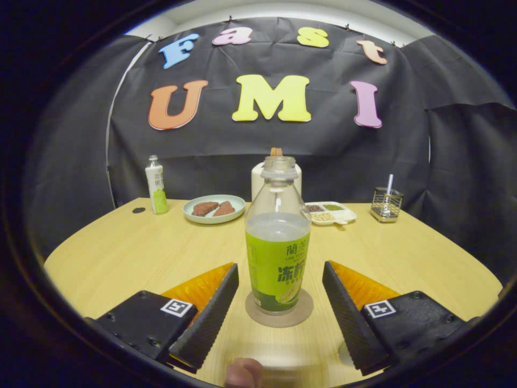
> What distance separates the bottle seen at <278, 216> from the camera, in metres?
I'd say 0.138 m.
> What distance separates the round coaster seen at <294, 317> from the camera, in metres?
I'd say 0.166 m.
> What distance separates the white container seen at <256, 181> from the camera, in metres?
I'd say 0.377 m.
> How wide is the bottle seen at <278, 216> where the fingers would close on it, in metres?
About 0.053 m.
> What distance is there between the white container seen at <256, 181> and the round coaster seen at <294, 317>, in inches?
I'd say 12.1 in.
